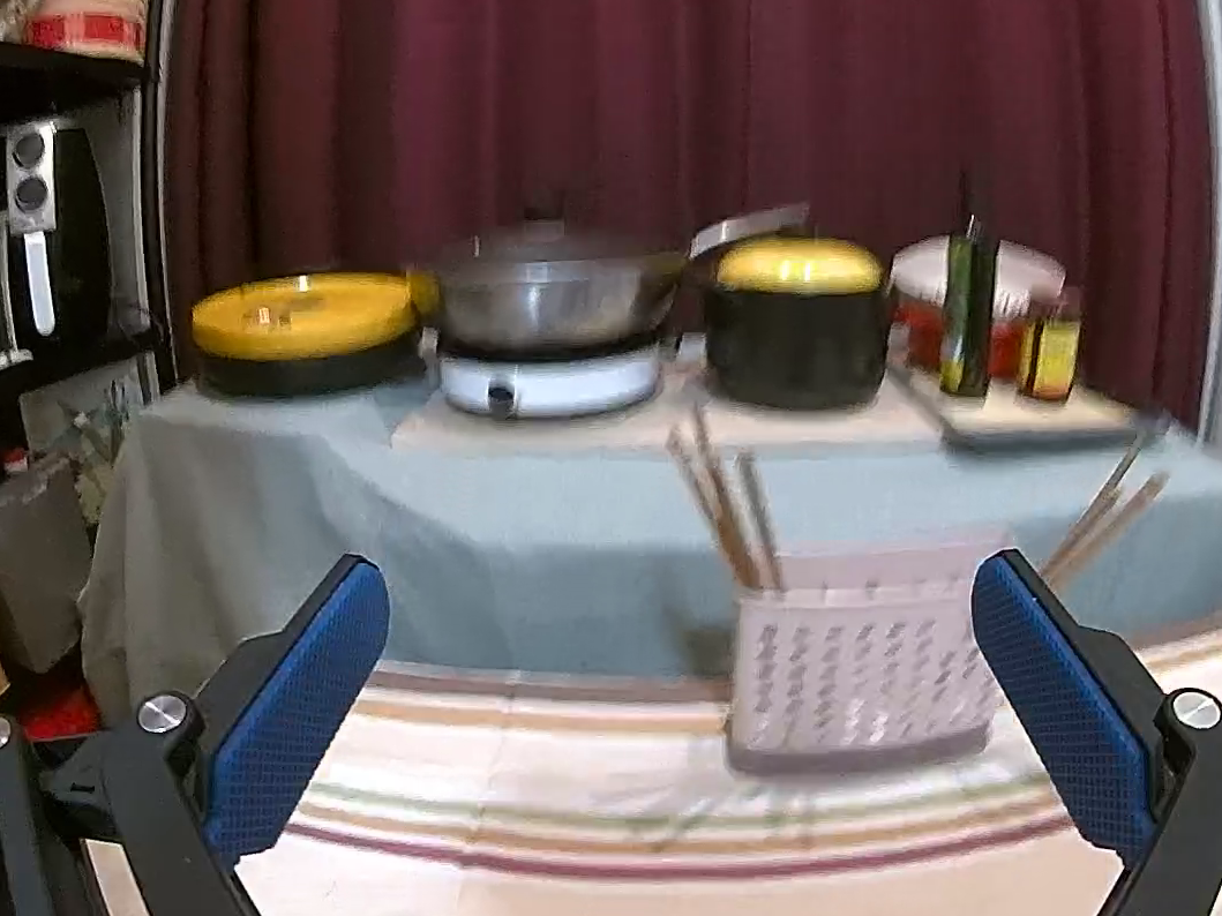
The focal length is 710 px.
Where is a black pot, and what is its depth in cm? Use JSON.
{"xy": [799, 317], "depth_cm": 75.1}
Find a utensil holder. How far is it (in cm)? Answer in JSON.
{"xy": [856, 666], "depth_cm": 39.3}
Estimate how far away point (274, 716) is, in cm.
7.1
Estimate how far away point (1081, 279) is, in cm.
109.4
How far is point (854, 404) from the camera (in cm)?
79.6
